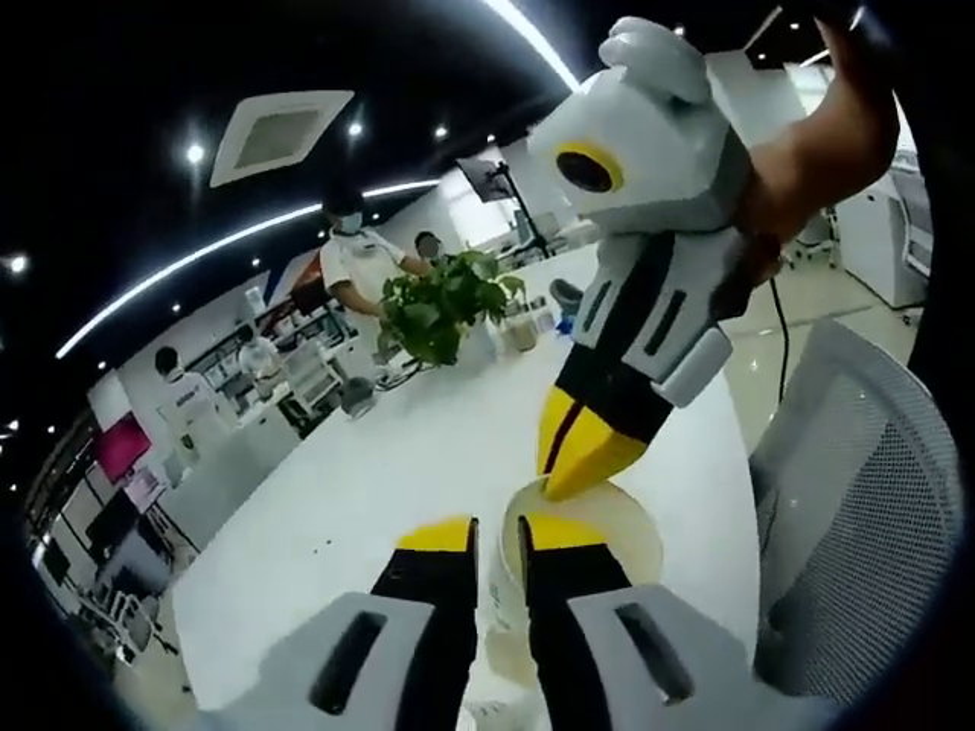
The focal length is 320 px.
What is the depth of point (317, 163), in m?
2.962
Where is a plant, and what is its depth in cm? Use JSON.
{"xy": [434, 308], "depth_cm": 71.9}
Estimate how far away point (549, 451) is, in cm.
14.0
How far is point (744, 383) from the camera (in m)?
1.338
